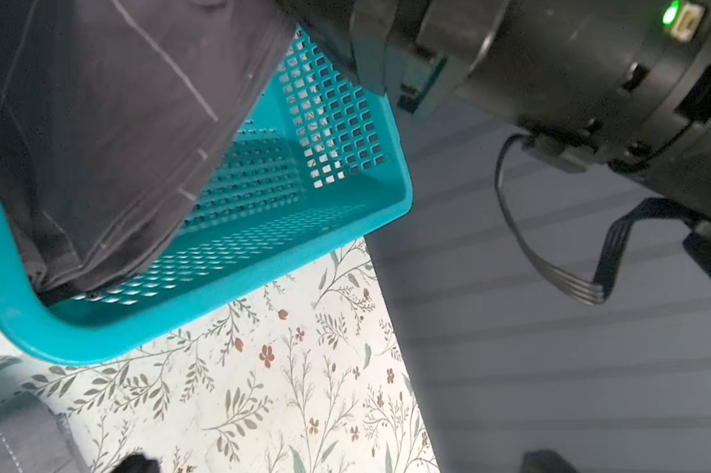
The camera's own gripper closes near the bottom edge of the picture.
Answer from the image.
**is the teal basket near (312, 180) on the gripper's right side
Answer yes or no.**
No.

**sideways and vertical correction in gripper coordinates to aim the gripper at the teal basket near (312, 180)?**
0.8 in left, then 2.9 in down.

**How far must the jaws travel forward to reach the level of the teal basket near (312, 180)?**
13.6 in.

